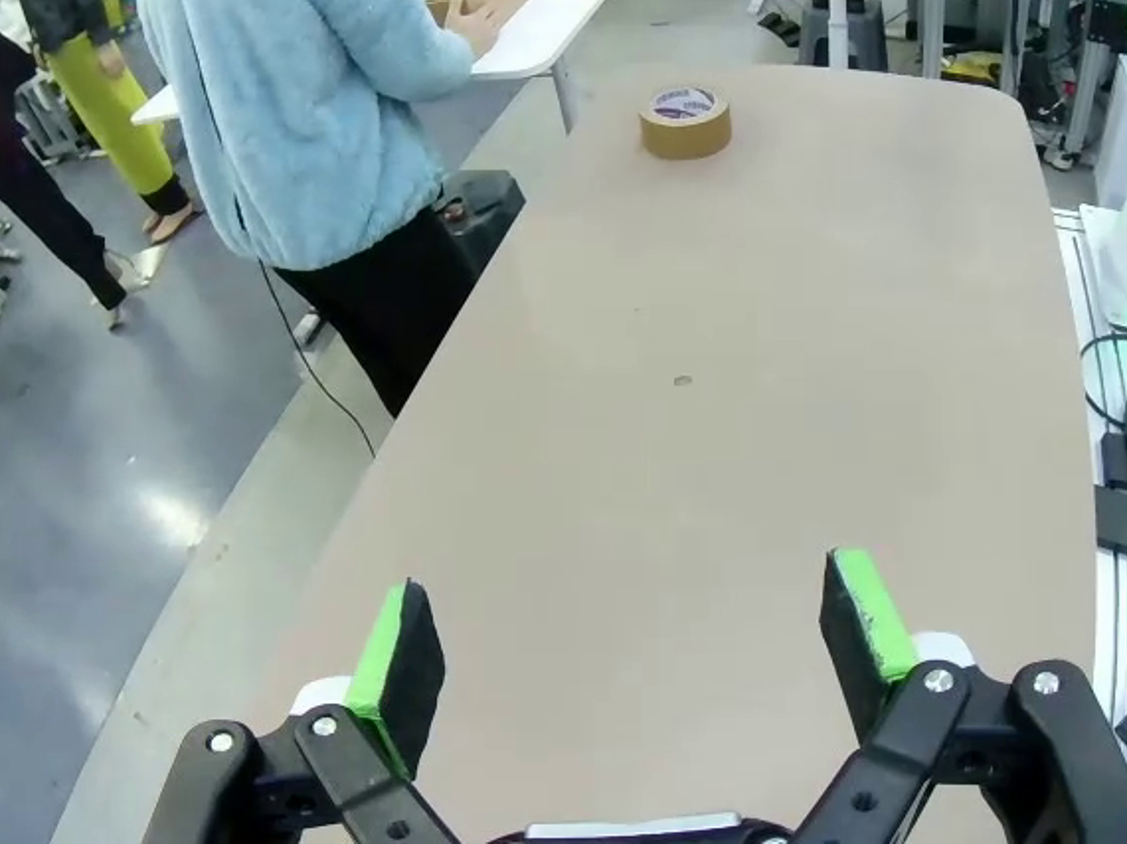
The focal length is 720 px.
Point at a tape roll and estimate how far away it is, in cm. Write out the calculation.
Pixel: (687, 123)
Edge pixels: (641, 123), (730, 123)
Size in the image = 730 − 641 = 89 px
Real size ≈ 10.4 cm
Depth = focal length × real size ÷ size in the image = 720 × 10.4 ÷ 89 = 84.1 cm
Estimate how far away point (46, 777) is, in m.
1.281
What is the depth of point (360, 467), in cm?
175.1
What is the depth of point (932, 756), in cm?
7.6
